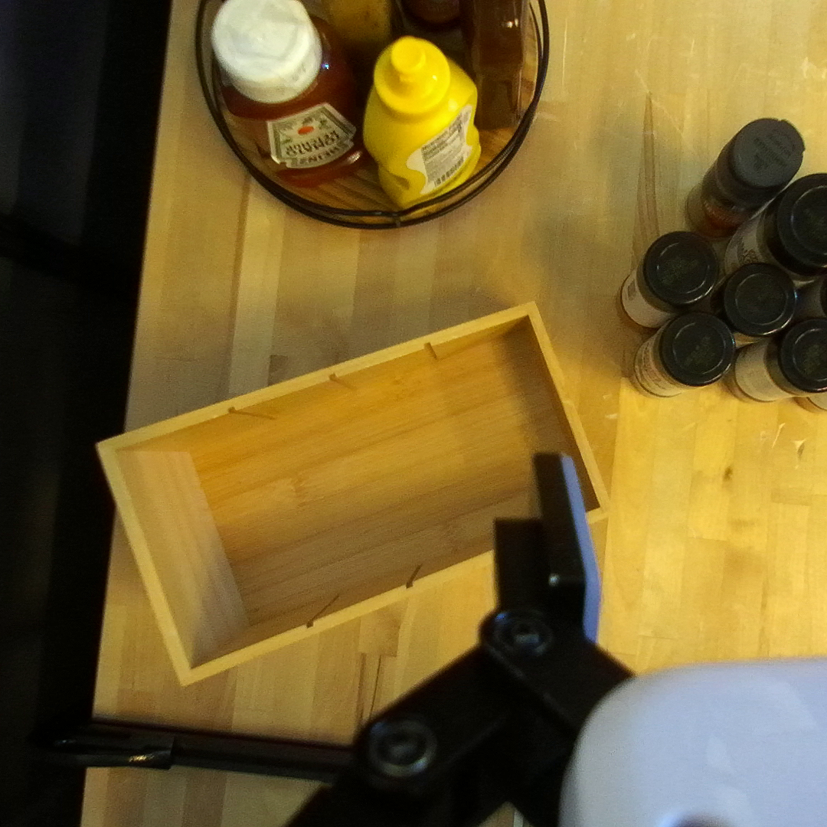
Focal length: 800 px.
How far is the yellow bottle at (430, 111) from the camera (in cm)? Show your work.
Real size ≈ 7.0 cm
Endpoints: (362, 139), (476, 93)
Size in the image = sqrt((476 - 362)^2 + (139 - 93)^2) = 123 px
Depth = focal length * real size / size in the image = 800 * 7.0 / 123 = 45.5 cm
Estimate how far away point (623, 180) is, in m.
0.58
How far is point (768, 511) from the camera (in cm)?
57.0
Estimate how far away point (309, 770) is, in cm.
55.7
